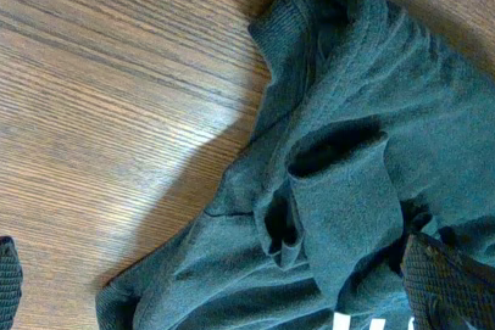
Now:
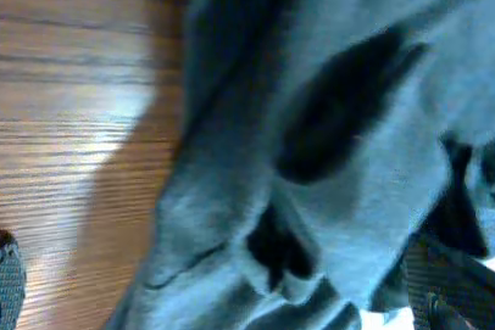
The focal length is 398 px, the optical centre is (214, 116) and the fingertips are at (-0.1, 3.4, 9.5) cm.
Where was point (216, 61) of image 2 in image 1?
[277, 110]
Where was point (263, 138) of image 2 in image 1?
[285, 150]
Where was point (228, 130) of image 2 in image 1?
[271, 144]
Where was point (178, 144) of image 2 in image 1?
[244, 146]
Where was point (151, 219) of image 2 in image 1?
[220, 179]
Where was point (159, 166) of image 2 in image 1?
[231, 155]
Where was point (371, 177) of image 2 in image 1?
[340, 195]
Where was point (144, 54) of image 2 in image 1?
[241, 96]
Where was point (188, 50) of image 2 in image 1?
[263, 100]
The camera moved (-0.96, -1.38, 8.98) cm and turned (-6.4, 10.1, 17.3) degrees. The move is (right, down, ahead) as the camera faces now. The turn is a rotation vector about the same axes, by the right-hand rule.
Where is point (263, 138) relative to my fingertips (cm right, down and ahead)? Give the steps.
Same point in image 1: (285, 150)
Lens distortion: small
Without the rotation = (285, 150) rotated by (6.4, -10.1, -17.3) degrees = (215, 94)
Shift in x = 215 − 263 = -48 px
Pixels from centre = 215 − 214 = 1 px
Depth = (focal length × move right − pixels from centre × move ahead) ÷ shift = (398 × (-0.96) − 1 × 8.98) ÷ (-48) = (-382.08 − 8.98) ÷ (-48) = -391.06 ÷ (-48) = 8.1 cm
Right of the camera = (x − centre x) × depth ÷ focal length = (263 − 214) × 8.1 ÷ 398 = 1.0 cm
Down from the camera = (y − centre y) × depth ÷ focal length = (138 − 116) × 8.1 ÷ 398 = 0.4 cm
Offset = (right, down, depth) − fingertips = (1.0, 0.4, 8.1) − (-0.1, 3.4, 9.5) = (1.1, -3.0, -1.4) cm
Would closing now pinch that exact spot? no
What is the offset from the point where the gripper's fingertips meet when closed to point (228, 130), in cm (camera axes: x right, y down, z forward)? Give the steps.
Same point in image 1: (271, 144)
Lens distortion: small
Without the rotation = (271, 144) rotated by (6.4, -10.1, -17.3) degrees = (200, 92)
Shift in y = 92 − 130 = -38 px
Pixels from centre = 92 − 116 = -24 px
Depth = (focal length × move down − pixels from centre × move ahead) ÷ shift = (398 × (-1.38) − (-24) × 8.98) ÷ (-38) = (-549.24 − (-215.52)) ÷ (-38) = -333.72 ÷ (-38) = 8.8 cm
Right of the camera = (x − centre x) × depth ÷ focal length = (228 − 214) × 8.8 ÷ 398 = 0.3 cm
Down from the camera = (y − centre y) × depth ÷ focal length = (130 − 116) × 8.8 ÷ 398 = 0.3 cm
Offset = (right, down, depth) − fingertips = (0.3, 0.3, 8.8) − (-0.1, 3.4, 9.5) = (0.4, -3.1, -0.7) cm
Would closing now pinch that exact spot? no
